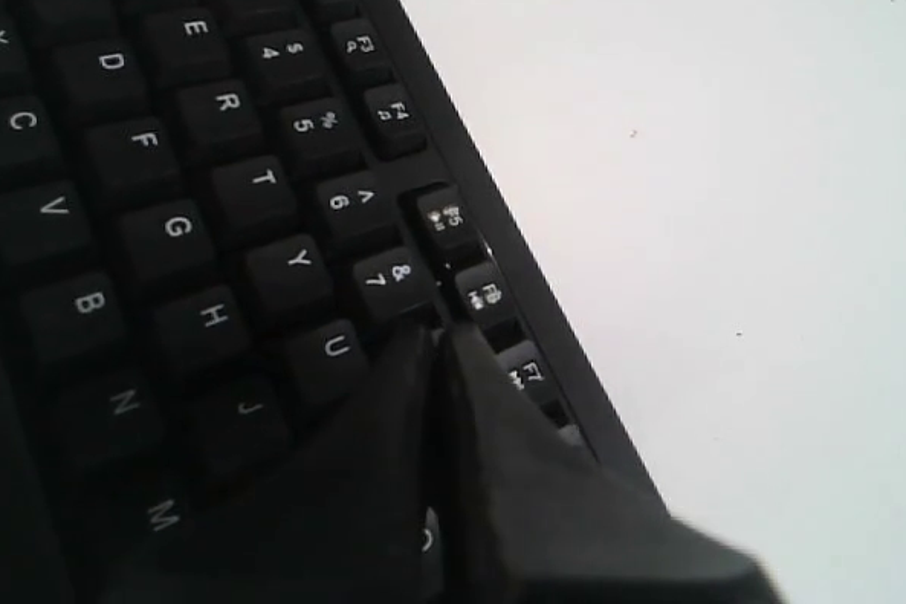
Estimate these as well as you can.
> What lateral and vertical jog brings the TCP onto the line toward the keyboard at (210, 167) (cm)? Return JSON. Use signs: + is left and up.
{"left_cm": 4, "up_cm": 3}
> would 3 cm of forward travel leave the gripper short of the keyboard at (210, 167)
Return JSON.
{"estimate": true}
